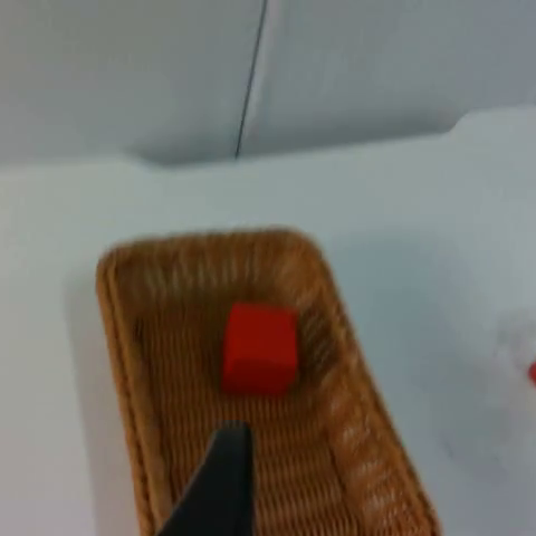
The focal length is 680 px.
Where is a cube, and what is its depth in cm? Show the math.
Location: (259, 346)
Opposite edges: (257, 393), (264, 305)
Size in pixels = sqrt((264 - 257)**2 + (393 - 305)**2) = 88 px
True size ~ 6.7 cm
Distance = focal length * true size / size in pixels = 680 * 6.7 / 88 = 51.8 cm
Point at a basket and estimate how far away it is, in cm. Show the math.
Location: (333, 471)
Opposite edges: (123, 417), (367, 373)
Size in pixels = sqrt((367 - 123)**2 + (417 - 373)**2) = 248 px
True size ~ 18.3 cm
Distance = focal length * true size / size in pixels = 680 * 18.3 / 248 = 50.2 cm
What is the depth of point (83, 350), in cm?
55.7
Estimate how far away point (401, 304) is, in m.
0.636
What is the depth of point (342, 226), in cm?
68.8
